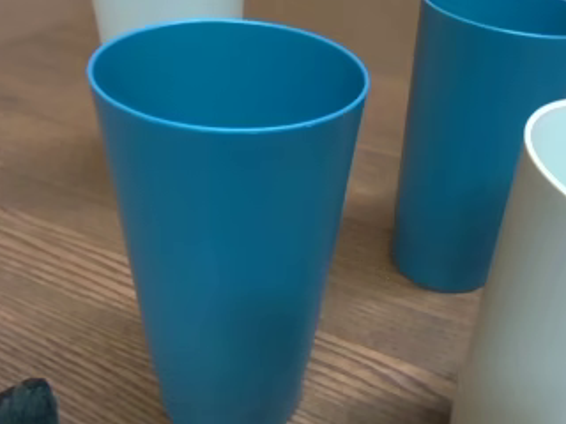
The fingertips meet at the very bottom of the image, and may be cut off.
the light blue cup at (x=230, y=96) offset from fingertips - 5cm to the left / 1cm up / 16cm forward.
